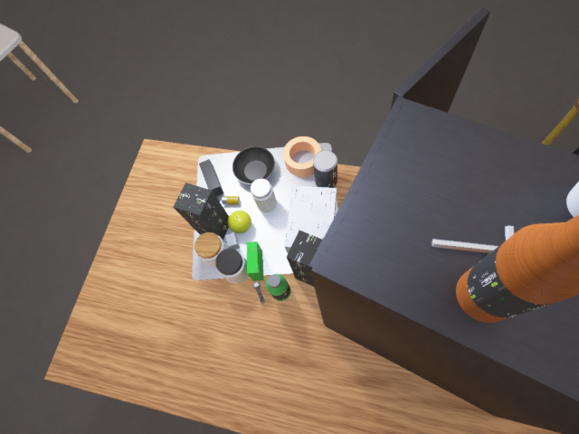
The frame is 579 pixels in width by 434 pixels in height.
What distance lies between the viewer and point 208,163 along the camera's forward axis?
1142 millimetres

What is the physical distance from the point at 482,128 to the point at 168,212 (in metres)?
0.906

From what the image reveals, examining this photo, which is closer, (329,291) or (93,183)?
(329,291)

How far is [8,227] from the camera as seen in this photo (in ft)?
6.310

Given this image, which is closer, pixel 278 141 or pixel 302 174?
pixel 302 174

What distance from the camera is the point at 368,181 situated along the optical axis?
48.7 cm

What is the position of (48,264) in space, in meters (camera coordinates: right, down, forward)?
(-1.158, 0.228, 1.816)

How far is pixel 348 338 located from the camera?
3.094 feet

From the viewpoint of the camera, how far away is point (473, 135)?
19.49 inches

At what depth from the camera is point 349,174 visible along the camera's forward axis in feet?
3.699

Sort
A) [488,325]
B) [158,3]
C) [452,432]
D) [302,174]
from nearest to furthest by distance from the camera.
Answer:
[488,325], [452,432], [302,174], [158,3]

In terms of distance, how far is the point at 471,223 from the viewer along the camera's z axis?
450 millimetres

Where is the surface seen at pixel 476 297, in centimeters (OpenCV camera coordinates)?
(18.2, 7.8, 36.8)

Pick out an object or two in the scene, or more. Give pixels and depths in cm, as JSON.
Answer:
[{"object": "block", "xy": [211, 177], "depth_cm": 112.1}, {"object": "jar", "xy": [232, 266], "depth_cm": 95.5}, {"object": "hex key", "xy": [470, 246], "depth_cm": 43.1}, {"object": "bowl", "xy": [253, 165], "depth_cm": 117.2}]

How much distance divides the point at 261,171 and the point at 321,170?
0.232 metres

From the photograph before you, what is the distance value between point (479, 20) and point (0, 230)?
224.7 centimetres

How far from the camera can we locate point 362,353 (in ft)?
3.065

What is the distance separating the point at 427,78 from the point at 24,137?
92.00 inches
